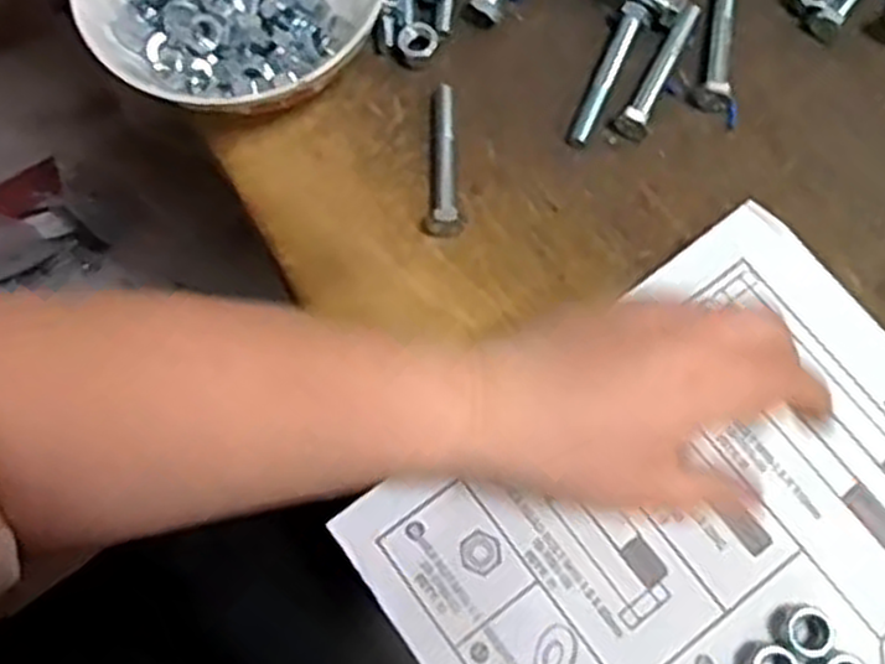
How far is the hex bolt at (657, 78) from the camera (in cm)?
42.8
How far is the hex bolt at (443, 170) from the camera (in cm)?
42.1
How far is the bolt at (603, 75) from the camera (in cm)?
43.1
